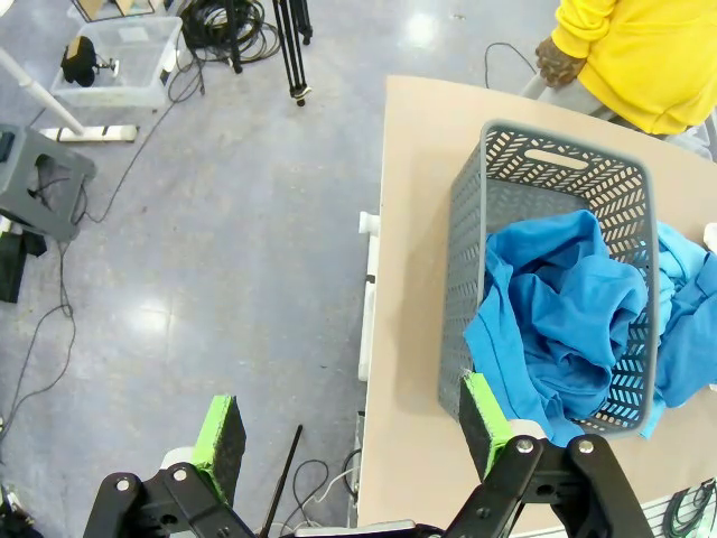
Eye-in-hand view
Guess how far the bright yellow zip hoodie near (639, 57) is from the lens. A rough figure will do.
That's 52 centimetres.
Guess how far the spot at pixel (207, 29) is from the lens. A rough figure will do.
That's 140 centimetres.
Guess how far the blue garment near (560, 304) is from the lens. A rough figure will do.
That's 36 centimetres.
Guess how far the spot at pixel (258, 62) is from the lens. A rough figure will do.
That's 142 centimetres.
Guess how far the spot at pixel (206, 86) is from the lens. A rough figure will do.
That's 140 centimetres.
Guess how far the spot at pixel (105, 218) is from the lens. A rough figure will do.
That's 130 centimetres.
